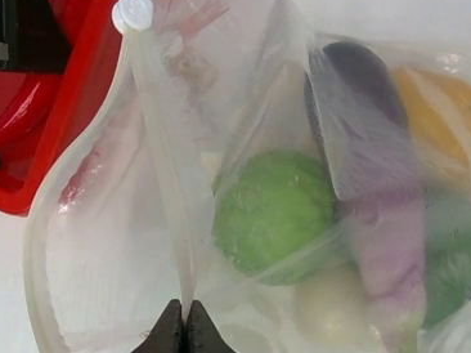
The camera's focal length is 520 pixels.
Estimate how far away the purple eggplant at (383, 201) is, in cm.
35.1
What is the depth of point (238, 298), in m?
0.36
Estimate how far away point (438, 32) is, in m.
0.35
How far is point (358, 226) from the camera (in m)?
0.33
